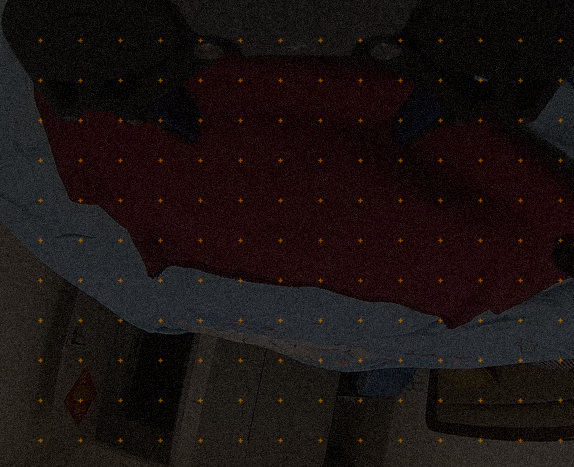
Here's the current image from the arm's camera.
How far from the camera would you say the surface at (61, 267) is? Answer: 23.3 in
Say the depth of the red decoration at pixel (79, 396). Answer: 70.7 in
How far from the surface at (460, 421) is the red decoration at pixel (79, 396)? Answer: 114.5 in
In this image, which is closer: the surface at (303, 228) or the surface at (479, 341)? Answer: the surface at (303, 228)
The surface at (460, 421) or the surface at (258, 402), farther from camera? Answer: the surface at (258, 402)
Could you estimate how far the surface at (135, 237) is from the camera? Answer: 10.7 in
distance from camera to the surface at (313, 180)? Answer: 6.4 in
